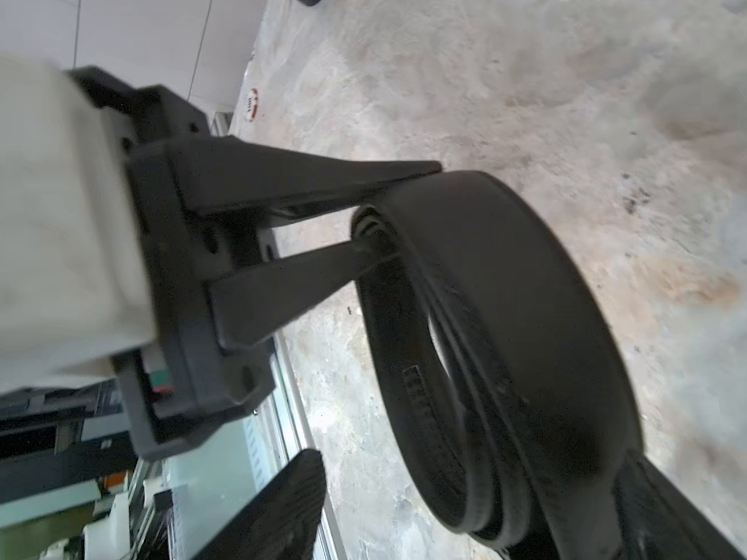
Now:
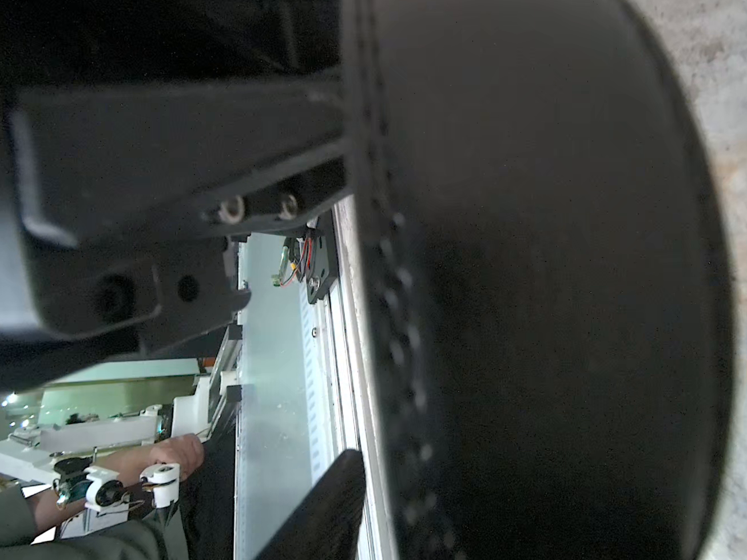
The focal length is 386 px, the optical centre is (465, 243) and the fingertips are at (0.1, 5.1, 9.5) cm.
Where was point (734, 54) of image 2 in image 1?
[537, 163]
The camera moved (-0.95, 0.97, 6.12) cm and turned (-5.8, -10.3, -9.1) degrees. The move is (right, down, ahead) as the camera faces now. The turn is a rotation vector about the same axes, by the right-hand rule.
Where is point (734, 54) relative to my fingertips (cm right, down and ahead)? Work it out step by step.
In image 1: (537, 163)
Lens distortion: small
Corrected for the turn = (537, 163) rotated by (5.8, 10.3, 9.1) degrees = (631, 135)
Parallax in x = 631 - 734 = -103 px
Pixels from centre = 631 - 465 = 166 px
Depth = (focal length * move right - pixels from centre * move ahead) / parallax = (386 * (-0.95) - 166 * 6.12) / (-103) = (-366.7 - 1015.92) / (-103) = -1382.62 / (-103) = 13.4 cm
Right of the camera ≈ 9.3 cm
Down from the camera ≈ -6.2 cm
Offset = (right, down, depth) - fingertips = (9.3, -6.2, 13.4) - (0.1, 5.1, 9.5) = (9.2, -11.3, 3.9) cm
Between the fingers? no
